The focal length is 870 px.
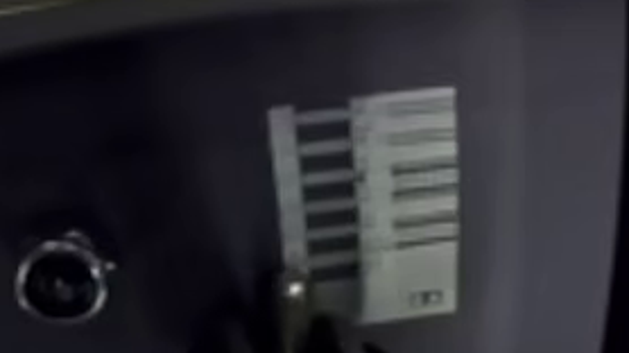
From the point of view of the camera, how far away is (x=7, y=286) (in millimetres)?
165

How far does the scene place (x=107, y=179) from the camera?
0.522ft

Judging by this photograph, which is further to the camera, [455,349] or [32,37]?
[455,349]

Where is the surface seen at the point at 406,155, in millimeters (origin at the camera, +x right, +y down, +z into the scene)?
(18, -4, 166)

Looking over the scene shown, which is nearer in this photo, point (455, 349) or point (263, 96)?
point (263, 96)

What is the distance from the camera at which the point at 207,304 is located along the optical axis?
173mm

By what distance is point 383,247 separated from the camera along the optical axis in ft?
0.571

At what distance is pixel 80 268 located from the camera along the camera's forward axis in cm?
15.8

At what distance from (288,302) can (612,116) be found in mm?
76

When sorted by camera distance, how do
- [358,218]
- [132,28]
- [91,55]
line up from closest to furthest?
1. [132,28]
2. [91,55]
3. [358,218]

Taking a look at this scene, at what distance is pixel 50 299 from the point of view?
0.158 m

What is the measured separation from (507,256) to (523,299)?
0.039 feet

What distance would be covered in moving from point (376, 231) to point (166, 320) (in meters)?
0.046

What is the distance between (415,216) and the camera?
172mm

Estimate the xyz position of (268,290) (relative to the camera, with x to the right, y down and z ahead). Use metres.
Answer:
(-0.009, 0.023, 0.173)

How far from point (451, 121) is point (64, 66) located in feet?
0.237

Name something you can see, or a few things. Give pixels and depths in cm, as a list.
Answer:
- white printed label (381,209): 17.0 cm

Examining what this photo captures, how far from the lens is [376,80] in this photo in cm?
15.9
